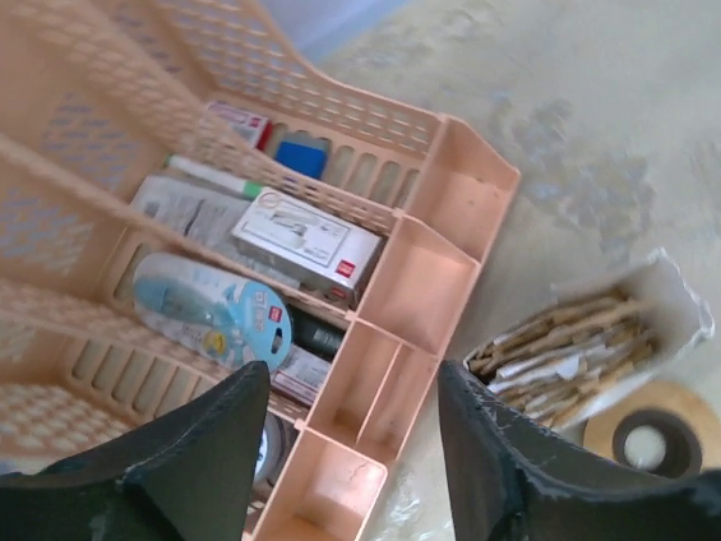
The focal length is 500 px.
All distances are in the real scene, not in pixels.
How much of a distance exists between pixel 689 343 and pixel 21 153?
1.220 ft

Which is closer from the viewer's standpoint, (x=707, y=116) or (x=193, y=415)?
(x=193, y=415)

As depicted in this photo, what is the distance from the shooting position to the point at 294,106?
18.27 inches

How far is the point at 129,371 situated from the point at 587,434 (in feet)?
1.289

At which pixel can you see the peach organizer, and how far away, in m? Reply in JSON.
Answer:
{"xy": [400, 283], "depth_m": 0.403}

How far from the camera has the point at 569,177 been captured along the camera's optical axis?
42.6 centimetres

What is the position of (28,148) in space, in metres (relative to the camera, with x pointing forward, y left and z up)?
(0.356, 0.232, 0.085)

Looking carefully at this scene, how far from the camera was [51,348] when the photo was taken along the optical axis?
449 millimetres

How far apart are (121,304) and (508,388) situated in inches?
14.48

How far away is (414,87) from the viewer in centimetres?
47.7

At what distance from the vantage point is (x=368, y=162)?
464mm

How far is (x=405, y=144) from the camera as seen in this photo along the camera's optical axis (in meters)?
0.435

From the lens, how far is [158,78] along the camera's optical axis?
0.312m

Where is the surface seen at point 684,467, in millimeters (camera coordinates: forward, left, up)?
(336, -231, -140)

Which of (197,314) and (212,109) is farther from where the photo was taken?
(212,109)

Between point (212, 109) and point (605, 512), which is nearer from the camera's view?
point (605, 512)

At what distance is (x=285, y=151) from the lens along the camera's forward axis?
1.494 feet
